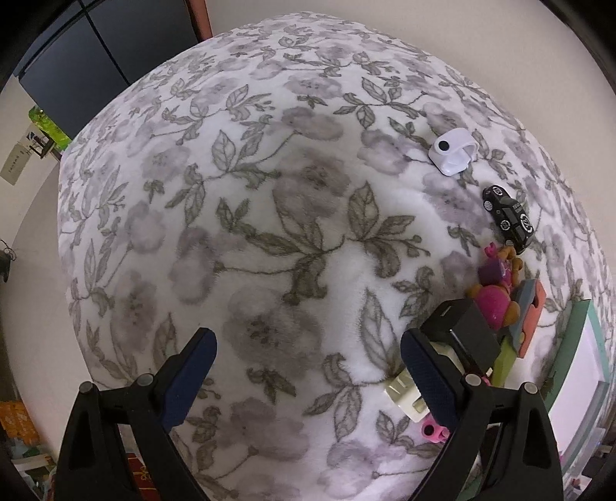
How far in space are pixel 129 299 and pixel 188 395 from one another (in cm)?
14.9

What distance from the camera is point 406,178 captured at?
0.19 metres

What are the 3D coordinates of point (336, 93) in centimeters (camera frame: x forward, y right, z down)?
(22.0, 3.4, -20.0)

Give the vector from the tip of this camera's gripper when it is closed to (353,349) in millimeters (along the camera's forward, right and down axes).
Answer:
(25, 32, 24)

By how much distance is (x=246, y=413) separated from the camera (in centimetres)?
14.5

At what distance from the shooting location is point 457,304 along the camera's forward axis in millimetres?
134

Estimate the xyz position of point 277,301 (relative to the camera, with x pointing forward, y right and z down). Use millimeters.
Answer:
(165, -21, 26)

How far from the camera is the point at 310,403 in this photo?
14.7 cm

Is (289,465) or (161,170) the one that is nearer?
(289,465)

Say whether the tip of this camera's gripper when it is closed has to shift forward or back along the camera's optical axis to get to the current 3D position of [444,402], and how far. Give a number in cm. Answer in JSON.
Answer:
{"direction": "back", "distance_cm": 6.7}

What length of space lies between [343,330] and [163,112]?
0.35 meters

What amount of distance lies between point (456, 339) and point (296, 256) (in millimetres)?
124

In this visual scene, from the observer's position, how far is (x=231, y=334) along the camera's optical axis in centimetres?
16.0

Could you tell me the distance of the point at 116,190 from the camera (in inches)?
7.95

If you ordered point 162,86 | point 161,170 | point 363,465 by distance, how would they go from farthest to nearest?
1. point 162,86
2. point 161,170
3. point 363,465

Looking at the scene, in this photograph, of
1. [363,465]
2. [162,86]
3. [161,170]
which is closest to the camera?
[363,465]

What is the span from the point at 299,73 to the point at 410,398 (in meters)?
0.36

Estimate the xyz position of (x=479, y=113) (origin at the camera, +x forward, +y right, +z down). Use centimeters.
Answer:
(21.5, 24.4, -21.5)

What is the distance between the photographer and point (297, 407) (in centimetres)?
14.6

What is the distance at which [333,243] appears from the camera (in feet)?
0.57

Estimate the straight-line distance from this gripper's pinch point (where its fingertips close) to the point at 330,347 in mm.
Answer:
38

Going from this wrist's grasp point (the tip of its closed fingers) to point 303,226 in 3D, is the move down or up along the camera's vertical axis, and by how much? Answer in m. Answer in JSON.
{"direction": "up", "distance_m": 0.064}

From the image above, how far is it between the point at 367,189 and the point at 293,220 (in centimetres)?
6.8

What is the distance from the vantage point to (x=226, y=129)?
0.691ft

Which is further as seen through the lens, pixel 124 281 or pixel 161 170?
pixel 161 170

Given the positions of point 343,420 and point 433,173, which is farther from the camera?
point 433,173

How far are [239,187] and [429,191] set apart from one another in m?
0.17
